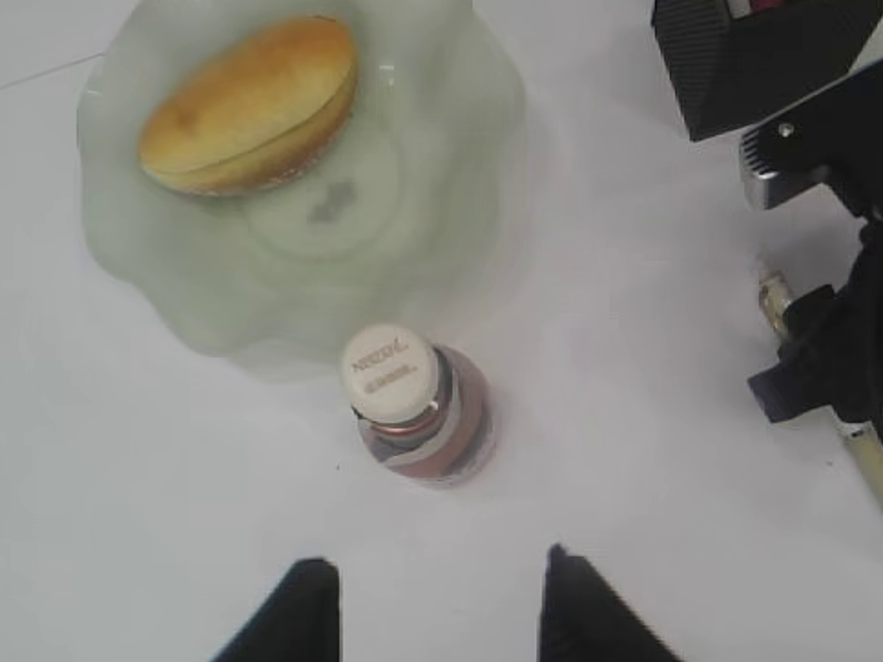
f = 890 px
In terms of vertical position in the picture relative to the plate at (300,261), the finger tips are further down.
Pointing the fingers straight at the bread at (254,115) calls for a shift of 8.5 cm left and 3.9 cm up.
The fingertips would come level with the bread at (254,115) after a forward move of 34.2 cm.
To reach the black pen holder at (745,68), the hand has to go right.
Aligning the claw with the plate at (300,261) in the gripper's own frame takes 7.1 cm left and 3.7 cm down.
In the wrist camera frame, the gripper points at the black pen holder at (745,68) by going up.
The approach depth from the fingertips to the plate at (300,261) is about 36.4 cm.
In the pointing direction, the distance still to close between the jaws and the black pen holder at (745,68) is 31.5 cm.
